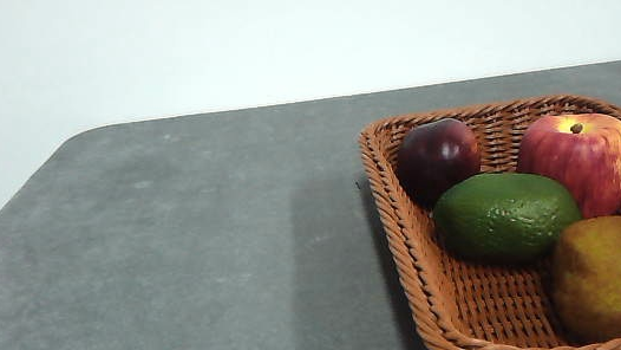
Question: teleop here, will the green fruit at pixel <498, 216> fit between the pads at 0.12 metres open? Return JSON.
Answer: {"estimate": true}

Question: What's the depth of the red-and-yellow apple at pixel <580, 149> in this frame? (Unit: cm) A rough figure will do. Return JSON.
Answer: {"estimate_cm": 33}

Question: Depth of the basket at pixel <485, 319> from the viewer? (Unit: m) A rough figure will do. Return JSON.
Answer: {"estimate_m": 0.30}

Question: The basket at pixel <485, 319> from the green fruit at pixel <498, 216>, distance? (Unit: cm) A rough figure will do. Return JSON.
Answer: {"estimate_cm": 6}

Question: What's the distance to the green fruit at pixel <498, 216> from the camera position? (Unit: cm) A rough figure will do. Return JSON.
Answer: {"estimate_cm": 31}

